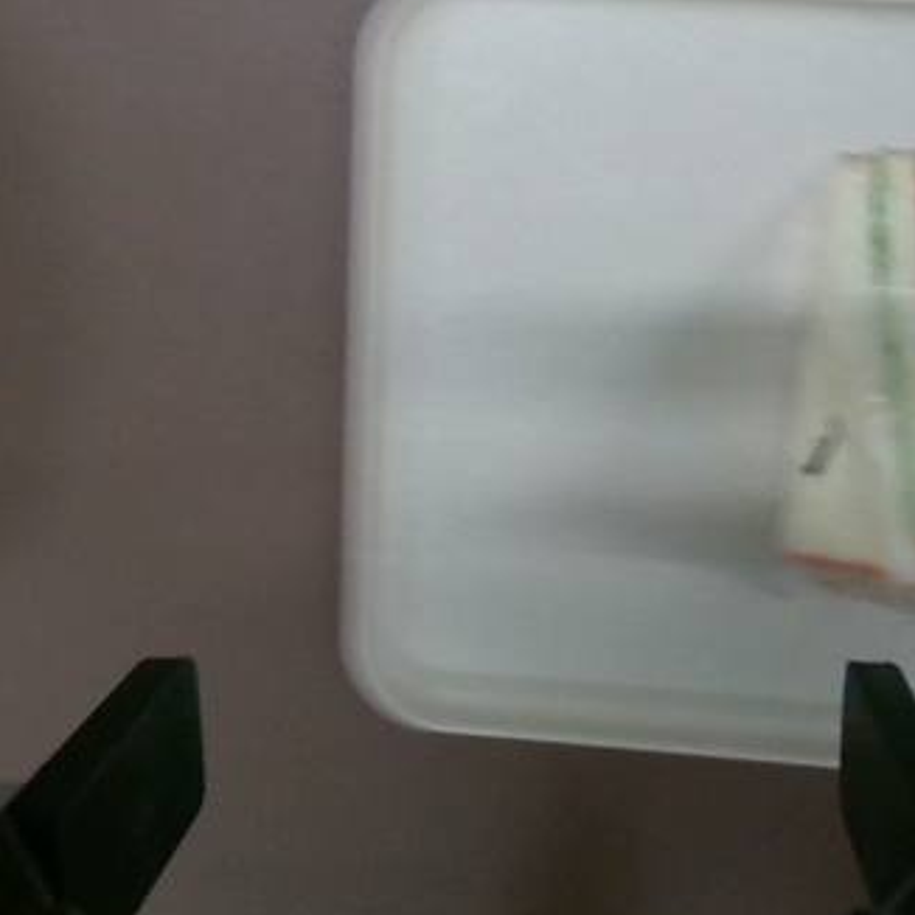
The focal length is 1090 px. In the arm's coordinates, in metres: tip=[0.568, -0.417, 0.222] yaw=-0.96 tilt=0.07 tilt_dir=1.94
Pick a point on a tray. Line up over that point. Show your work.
Tray: at (548, 343)
Where the gripper would land: (612, 389)
Gap right in the picture: about -0.022 m
Gap up in the picture: about 0.016 m
Picture right, in the arm's axes = (cos(yaw), sin(yaw)) = (cos(-0.96), sin(-0.96)) = (0.574, -0.819)
Picture up, in the arm's axes = (-sin(yaw), cos(yaw)) = (0.819, 0.574)
Move = gap right * picture right + gap up * picture up = -0.022 * (0.574, -0.819) + 0.016 * (0.819, 0.574) = (0.000, 0.027) m
New position = tip + move = (0.568, -0.417) + (0.000, 0.027) = (0.568, -0.390) m
Length of the move = sqrt(0.000^2 + 0.027^2) = 0.027 m
Already lined up (within 0.02 m)? 0.027 >= 0.02, so no
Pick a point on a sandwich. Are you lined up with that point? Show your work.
Sandwich: at (905, 385)
Where the gripper would land: (612, 389)
Gap right in the picture: about 0.094 m
Gap up in the picture: about 0.005 m
Picture right, in the arm's axes = (cos(yaw), sin(yaw)) = (cos(-0.96), sin(-0.96)) = (0.574, -0.819)
Picture up, in the arm's axes = (-sin(yaw), cos(yaw)) = (0.819, 0.574)
Move = gap right * picture right + gap up * picture up = 0.094 * (0.574, -0.819) + 0.005 * (0.819, 0.574) = (0.058, -0.074) m
New position = tip + move = (0.568, -0.417) + (0.058, -0.074) = (0.626, -0.491) m
Length of the move = sqrt(0.058^2 + (-0.074)^2) = 0.094 m
Lined up (within 0.02 m)? 0.094 >= 0.02, so no
